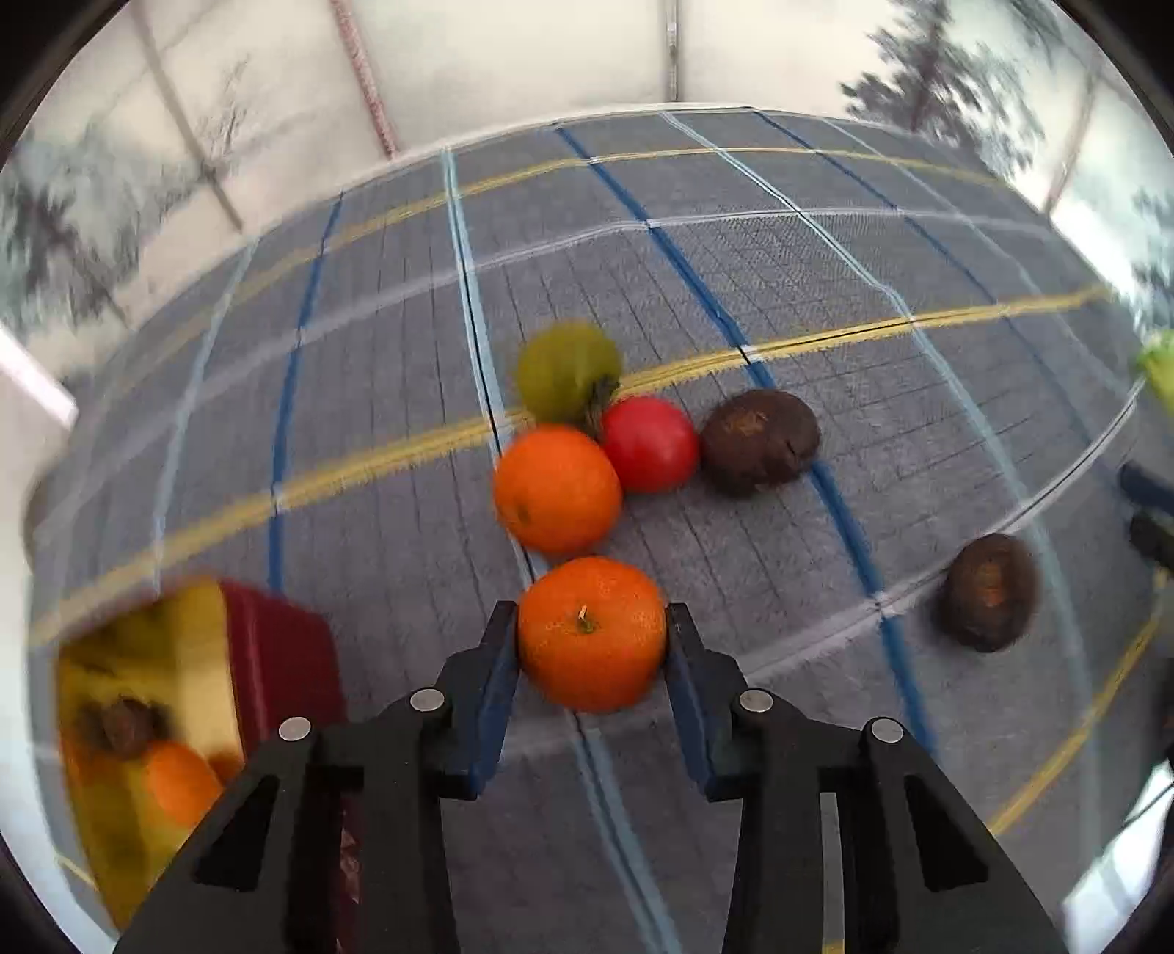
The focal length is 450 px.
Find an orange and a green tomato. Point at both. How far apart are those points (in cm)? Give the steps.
Orange: pixel (593, 634), depth ≈ 9.8 cm
Green tomato: pixel (569, 369), depth ≈ 13.6 cm
Offset in the image plane ≈ 7.1 cm
Depth offset = 13.6 - 9.8 = 3.8 cm
Distance = √(offset in the image plane² + depth offset²) = √(7.1² + 3.8²) = 8.1 cm
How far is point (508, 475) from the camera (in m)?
0.121
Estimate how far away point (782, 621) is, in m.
0.125
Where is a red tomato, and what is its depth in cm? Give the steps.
Pixel: (646, 435)
Edge pixels: (628, 398), (673, 487)
Span in pixels = √((673 - 628)² + (487 - 398)²) = 100 px
Actual span ≈ 3.0 cm
Distance = focal length × actual span / span in pixels = 450 × 3.0 / 100 = 13.5 cm
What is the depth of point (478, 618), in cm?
13.4
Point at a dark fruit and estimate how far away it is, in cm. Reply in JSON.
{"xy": [760, 439], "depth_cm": 12.4}
